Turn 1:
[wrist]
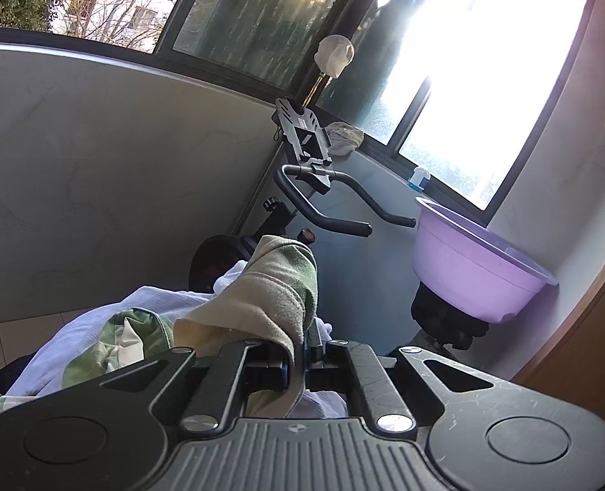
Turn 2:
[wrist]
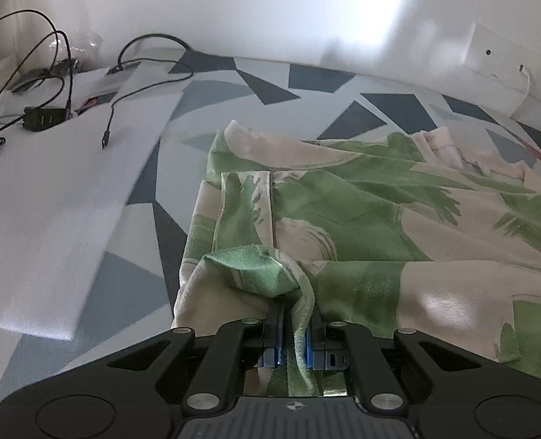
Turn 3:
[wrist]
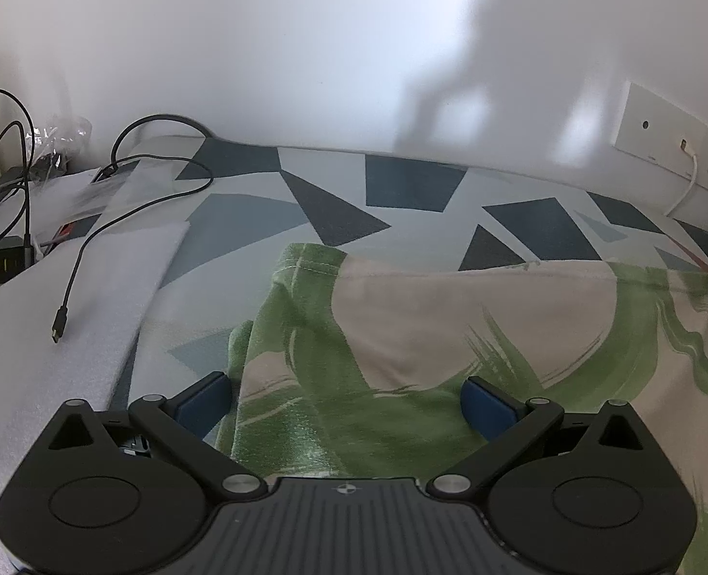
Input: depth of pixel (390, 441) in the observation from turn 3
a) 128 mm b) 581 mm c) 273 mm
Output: a) 128 mm
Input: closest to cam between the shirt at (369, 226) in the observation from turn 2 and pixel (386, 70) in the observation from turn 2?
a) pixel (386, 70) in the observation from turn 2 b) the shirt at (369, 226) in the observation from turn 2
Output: b) the shirt at (369, 226) in the observation from turn 2
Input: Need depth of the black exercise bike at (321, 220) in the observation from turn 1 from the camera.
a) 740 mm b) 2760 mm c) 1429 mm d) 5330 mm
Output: a) 740 mm
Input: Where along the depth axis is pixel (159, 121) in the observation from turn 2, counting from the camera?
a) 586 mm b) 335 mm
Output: b) 335 mm
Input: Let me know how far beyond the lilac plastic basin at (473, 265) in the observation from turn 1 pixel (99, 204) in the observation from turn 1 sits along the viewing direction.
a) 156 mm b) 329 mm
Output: b) 329 mm
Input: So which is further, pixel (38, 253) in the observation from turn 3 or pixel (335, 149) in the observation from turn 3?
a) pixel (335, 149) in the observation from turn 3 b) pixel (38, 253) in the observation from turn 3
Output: a) pixel (335, 149) in the observation from turn 3
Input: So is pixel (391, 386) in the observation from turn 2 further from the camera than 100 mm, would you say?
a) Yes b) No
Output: b) No
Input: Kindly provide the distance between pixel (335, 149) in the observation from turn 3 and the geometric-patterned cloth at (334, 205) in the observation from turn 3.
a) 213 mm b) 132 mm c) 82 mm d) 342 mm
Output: b) 132 mm
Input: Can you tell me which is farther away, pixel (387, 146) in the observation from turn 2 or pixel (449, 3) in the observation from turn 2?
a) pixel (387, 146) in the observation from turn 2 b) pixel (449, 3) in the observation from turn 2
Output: b) pixel (449, 3) in the observation from turn 2
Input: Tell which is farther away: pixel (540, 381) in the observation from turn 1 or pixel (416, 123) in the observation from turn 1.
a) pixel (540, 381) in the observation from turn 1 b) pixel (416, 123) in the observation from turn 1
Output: b) pixel (416, 123) in the observation from turn 1
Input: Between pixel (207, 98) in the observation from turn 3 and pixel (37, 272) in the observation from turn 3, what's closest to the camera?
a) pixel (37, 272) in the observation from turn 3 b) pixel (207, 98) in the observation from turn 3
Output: a) pixel (37, 272) in the observation from turn 3
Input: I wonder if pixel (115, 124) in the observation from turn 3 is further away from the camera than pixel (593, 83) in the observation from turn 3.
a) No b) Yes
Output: b) Yes
